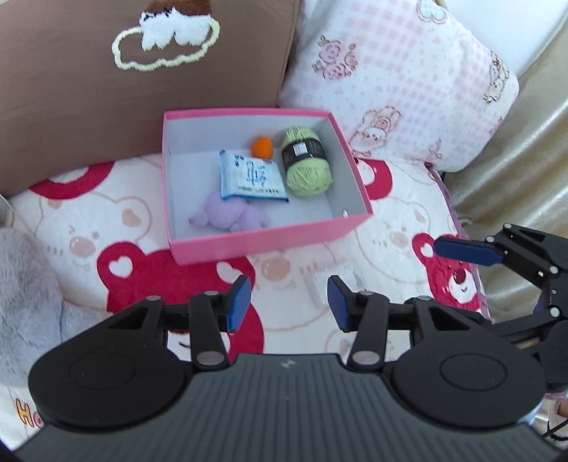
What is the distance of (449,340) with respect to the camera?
0.06 m

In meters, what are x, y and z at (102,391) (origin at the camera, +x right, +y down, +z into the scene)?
(-0.043, 0.040, 0.041)

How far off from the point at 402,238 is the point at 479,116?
390 mm

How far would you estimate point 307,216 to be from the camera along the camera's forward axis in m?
0.46

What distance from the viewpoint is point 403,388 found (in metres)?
0.05

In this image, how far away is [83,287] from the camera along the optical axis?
11.95 inches

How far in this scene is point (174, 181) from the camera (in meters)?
0.42

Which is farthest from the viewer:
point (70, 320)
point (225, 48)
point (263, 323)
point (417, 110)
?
point (417, 110)

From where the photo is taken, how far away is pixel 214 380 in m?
0.05

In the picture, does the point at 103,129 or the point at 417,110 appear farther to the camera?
the point at 417,110

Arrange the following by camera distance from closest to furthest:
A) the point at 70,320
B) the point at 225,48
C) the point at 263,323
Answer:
1. the point at 70,320
2. the point at 225,48
3. the point at 263,323

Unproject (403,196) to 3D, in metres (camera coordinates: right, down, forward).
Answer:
(0.269, -0.056, 0.565)

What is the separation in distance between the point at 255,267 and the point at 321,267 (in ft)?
0.37

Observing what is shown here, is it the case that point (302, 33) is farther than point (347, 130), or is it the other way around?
point (347, 130)

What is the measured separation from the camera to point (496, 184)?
720 mm

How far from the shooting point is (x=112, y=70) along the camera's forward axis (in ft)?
0.87

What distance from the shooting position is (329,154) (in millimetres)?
464

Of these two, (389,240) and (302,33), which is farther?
(389,240)

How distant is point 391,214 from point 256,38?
1.388 feet

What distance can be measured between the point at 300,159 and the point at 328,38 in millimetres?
209

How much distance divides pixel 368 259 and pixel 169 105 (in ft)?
1.40

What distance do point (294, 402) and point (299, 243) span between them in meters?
0.37

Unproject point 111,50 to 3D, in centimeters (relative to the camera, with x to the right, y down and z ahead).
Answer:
(-23.6, -23.0, 24.3)
